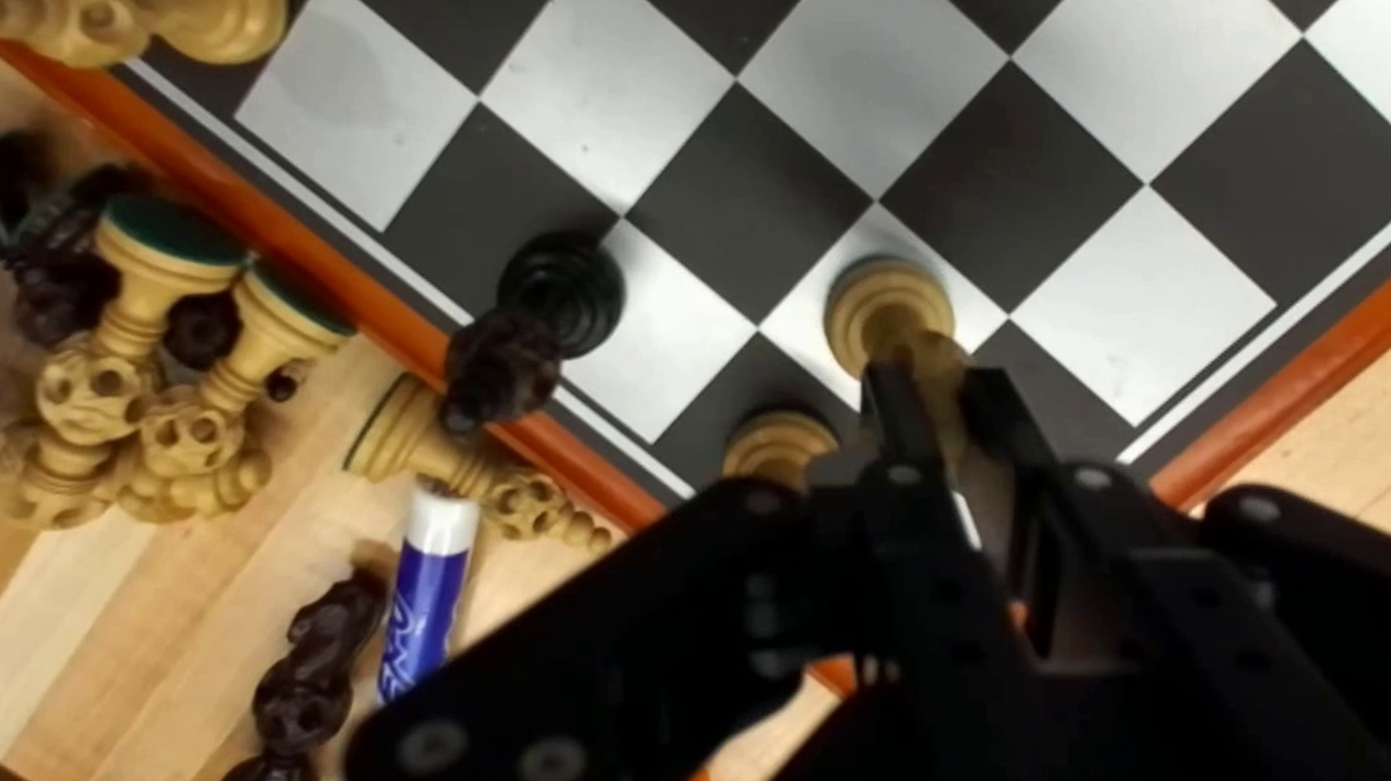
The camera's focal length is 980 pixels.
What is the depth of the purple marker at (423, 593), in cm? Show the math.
Actual size ~ 1.7 cm
Edge pixels: (395, 588), (458, 601)
Size in pixels = sqrt((458 - 395)**2 + (601 - 588)**2) = 64 px
Distance from the camera = focal length * actual size / size in pixels = 980 * 1.7 / 64 = 26.0 cm
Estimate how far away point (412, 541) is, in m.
0.255
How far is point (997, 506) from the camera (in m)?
0.144
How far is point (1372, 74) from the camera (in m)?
0.193
